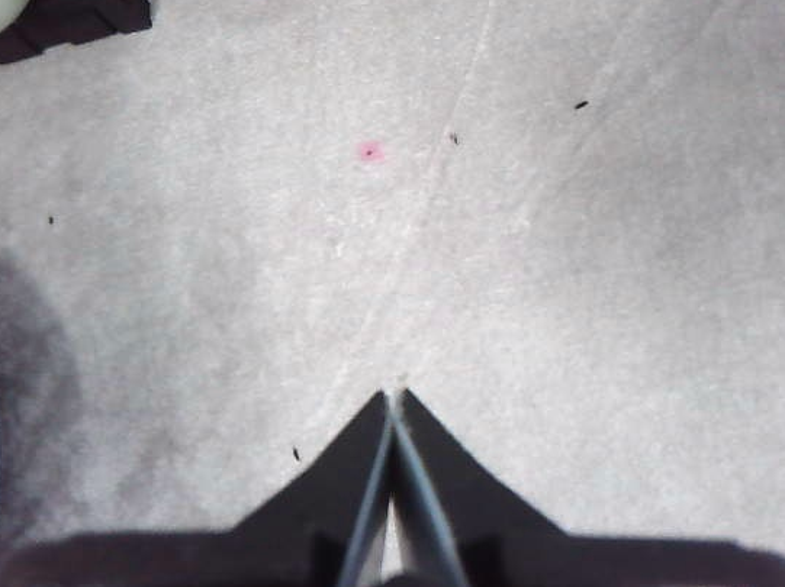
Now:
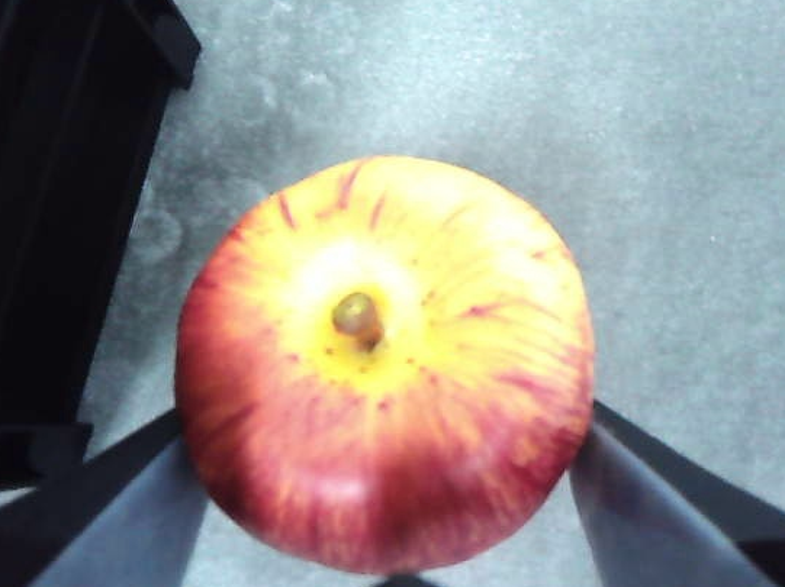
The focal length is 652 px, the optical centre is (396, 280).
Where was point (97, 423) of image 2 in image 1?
[151, 2]
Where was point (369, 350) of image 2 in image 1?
out of view
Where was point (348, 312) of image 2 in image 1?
out of view
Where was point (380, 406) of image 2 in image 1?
out of view
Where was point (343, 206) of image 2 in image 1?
out of view
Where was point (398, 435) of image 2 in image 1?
out of view
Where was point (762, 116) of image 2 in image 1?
out of view
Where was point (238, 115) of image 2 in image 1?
out of view
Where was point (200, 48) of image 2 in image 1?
out of view
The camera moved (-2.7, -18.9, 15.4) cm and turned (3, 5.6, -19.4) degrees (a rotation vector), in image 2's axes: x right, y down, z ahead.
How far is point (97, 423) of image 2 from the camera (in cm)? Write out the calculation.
Match in image 1: (151, 2)
Lens distortion: small
Without the rotation = (151, 2) rotated by (-3, -5.6, 19.4) degrees = (187, -44)
Shift in y = -44 - 423 = -467 px
Pixels from centre = -44 - 280 = -324 px
Depth = (focal length × move down - pixels from centre × move ahead) / shift = (652 × (-18.9) - (-324) × 15.4) / (-467) = (-12322.8 - (-4989.6)) / (-467) = -7333.2 / (-467) = 15.7 cm
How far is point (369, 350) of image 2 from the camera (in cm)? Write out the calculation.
Match in image 1: out of view, so can't triangulate
Depth by eye ≈ 9.9 cm
